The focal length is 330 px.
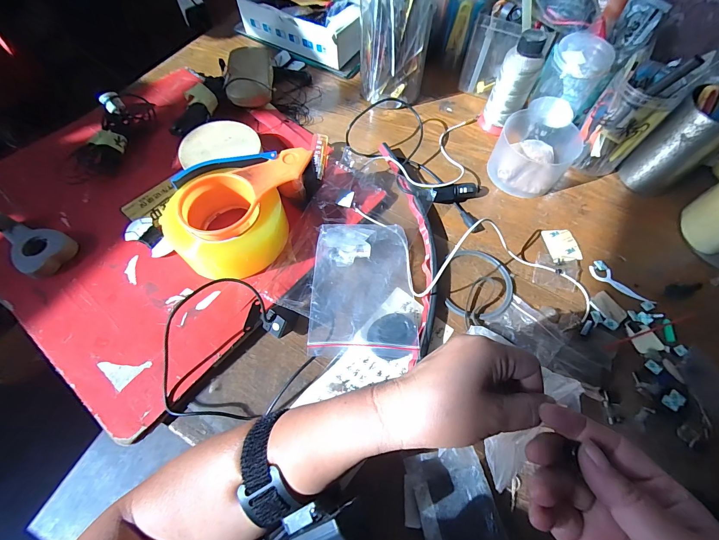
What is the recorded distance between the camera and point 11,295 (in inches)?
14.26

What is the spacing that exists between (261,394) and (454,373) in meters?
0.196

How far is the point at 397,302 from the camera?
36.4 cm

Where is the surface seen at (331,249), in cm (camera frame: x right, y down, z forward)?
(-3.1, -2.3, 36.7)

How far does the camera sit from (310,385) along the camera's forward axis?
0.316 m

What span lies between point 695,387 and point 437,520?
289mm

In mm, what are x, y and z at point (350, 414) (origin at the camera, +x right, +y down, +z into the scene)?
(-6, 93, 210)

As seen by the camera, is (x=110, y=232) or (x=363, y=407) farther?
(x=110, y=232)

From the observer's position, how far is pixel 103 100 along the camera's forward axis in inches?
17.85

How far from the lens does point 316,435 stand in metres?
0.210

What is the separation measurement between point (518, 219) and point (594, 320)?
0.148 meters

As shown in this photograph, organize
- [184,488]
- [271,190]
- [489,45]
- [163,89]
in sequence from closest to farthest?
[184,488] → [271,190] → [489,45] → [163,89]

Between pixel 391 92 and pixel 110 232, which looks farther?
pixel 391 92

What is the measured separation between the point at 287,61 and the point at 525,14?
1.221ft

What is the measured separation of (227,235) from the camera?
1.058 ft

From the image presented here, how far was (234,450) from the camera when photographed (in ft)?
0.739

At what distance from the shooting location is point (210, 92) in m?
0.461

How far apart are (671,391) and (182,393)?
46.3 cm

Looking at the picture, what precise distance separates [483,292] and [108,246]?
0.425 meters

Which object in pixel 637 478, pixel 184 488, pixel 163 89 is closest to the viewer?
pixel 637 478

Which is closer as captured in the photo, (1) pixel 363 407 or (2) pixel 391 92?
(1) pixel 363 407

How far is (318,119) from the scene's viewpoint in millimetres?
505

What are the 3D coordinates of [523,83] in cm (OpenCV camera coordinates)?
(21.5, -24.4, 42.8)
